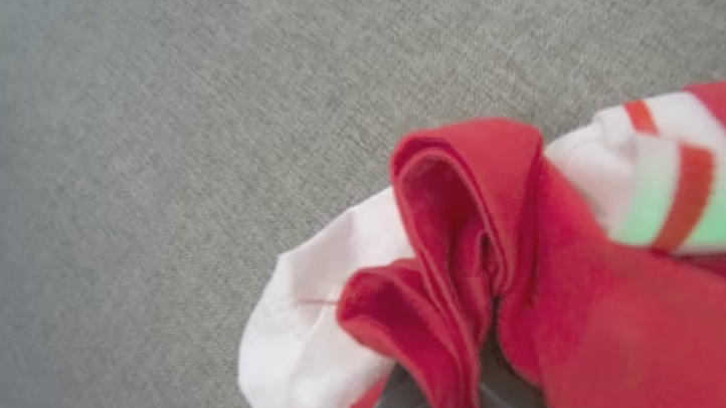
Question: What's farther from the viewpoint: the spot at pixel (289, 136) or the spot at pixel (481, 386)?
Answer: the spot at pixel (289, 136)

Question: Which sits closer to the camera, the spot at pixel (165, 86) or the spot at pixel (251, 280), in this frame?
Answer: the spot at pixel (251, 280)

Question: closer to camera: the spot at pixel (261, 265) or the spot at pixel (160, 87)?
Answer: the spot at pixel (261, 265)

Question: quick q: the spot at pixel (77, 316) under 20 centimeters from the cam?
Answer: yes

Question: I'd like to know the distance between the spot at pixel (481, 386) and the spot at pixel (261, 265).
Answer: 7.0 centimeters

